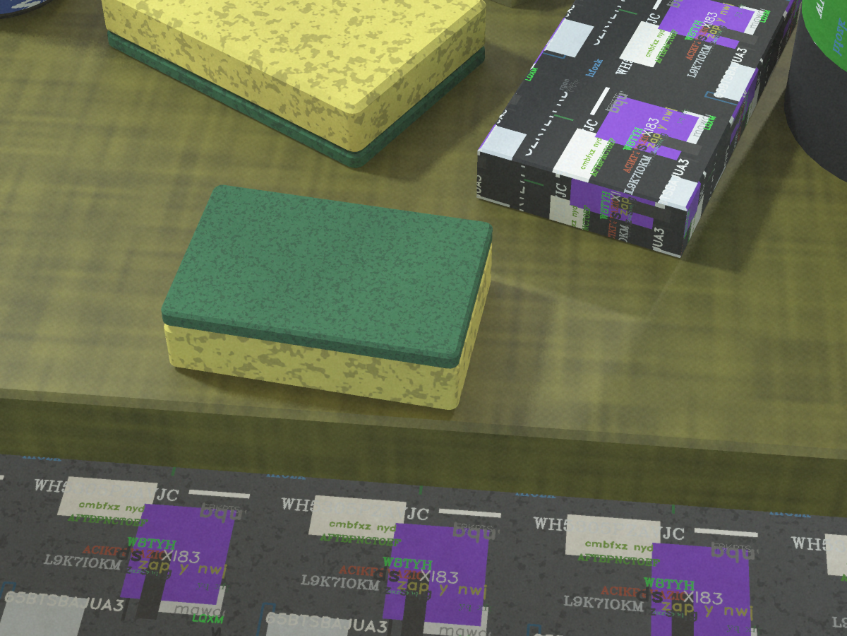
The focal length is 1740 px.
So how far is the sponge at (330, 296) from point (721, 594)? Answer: 88.3cm
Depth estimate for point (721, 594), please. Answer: Estimated at 130.9cm.
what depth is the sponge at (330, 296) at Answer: It's 49.0cm away.
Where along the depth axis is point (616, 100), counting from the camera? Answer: The depth is 55.4cm.
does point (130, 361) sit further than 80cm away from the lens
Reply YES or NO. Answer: NO
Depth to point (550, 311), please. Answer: I'd say 51.9cm.
